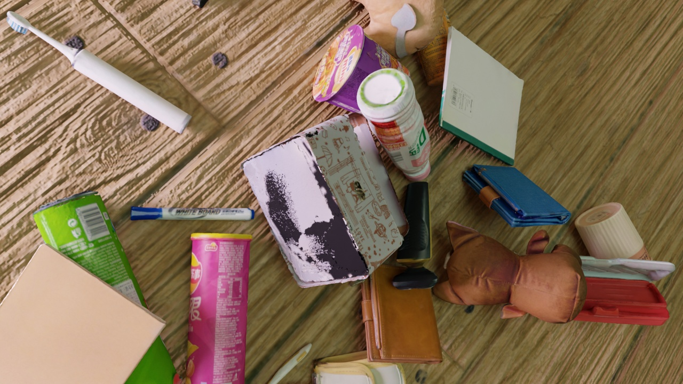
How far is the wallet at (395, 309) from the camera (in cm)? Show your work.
Opposite edges: (400, 266), (400, 362)
True span across the view ≈ 12.9 cm
Span in the image = 362 − 266 = 96 px
Focal length ≈ 490 px
Depth = focal length × true span ÷ span in the image = 490 × 12.9 ÷ 96 = 65.8 cm
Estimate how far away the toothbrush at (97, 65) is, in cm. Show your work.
Opposite edges: (7, 14), (187, 125)
True span across the view ≈ 24.7 cm
Span in the image = √((187 − 7)² + (125 − 14)²) = 211 px
Depth = focal length × true span ÷ span in the image = 490 × 24.7 ÷ 211 = 57.4 cm
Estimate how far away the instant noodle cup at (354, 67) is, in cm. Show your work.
Opposite edges: (372, 39), (316, 101)
True span across the view ≈ 11.2 cm
Span in the image = √((372 − 316)² + (101 − 39)²) = 84 px
Depth = focal length × true span ÷ span in the image = 490 × 11.2 ÷ 84 = 65.3 cm
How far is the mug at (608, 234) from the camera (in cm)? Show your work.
Opposite edges: (606, 203), (635, 259)
True span across the view ≈ 10.7 cm
Span in the image = √((635 − 606)² + (259 − 203)²) = 63 px
Depth = focal length × true span ÷ span in the image = 490 × 10.7 ÷ 63 = 83.2 cm
